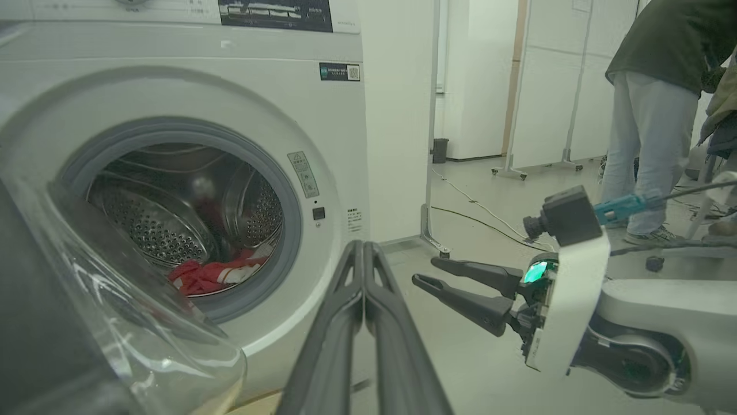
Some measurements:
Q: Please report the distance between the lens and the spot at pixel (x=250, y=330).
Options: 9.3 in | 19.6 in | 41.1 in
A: 19.6 in
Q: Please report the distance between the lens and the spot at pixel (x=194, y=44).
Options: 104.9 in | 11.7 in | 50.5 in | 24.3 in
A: 11.7 in
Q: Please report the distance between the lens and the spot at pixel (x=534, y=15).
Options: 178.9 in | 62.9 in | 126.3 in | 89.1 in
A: 89.1 in
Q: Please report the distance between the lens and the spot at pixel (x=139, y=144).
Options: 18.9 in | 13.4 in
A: 13.4 in
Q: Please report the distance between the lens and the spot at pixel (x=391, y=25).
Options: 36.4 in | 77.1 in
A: 36.4 in
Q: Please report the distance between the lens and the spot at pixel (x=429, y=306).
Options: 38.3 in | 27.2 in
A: 38.3 in
